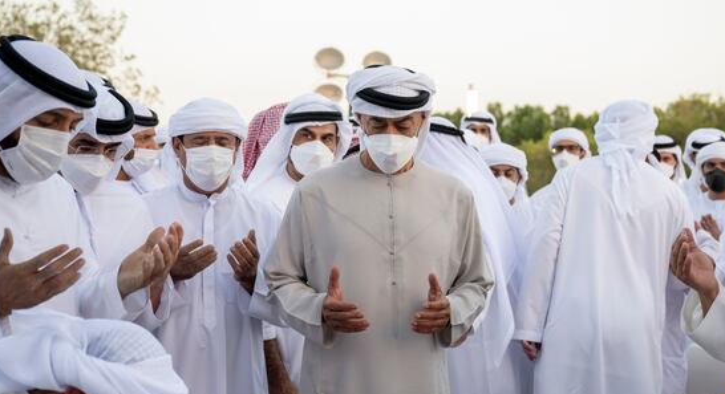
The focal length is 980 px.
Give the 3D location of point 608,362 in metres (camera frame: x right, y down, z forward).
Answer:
(1.40, 0.94, 5.55)

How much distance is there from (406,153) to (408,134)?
0.27 feet

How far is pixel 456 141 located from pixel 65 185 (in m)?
2.33

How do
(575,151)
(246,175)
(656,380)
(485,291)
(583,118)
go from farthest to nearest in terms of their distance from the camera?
(583,118) > (575,151) > (246,175) > (656,380) > (485,291)

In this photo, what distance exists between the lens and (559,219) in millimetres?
5737

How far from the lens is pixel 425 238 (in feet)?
13.8

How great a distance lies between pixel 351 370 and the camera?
4089 mm

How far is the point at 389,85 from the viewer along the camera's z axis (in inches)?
168

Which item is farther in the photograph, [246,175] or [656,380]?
[246,175]

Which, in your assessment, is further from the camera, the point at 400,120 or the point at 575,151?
the point at 575,151

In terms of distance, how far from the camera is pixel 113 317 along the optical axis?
386cm

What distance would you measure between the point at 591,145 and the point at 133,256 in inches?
1336

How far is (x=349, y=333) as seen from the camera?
13.5 feet

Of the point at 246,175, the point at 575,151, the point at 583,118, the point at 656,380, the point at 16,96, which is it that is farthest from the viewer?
the point at 583,118

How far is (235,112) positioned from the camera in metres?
5.10

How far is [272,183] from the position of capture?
5806 mm

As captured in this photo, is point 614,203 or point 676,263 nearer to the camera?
point 676,263

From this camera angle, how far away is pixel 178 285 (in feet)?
15.5

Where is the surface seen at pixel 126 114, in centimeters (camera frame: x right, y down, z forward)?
(-116, -41, 491)

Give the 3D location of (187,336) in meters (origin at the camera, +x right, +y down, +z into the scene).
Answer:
(-0.82, 0.66, 4.71)

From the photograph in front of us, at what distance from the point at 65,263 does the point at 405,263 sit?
1.49 meters

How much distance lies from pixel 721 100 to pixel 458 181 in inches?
1470

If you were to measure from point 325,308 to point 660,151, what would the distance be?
741 centimetres
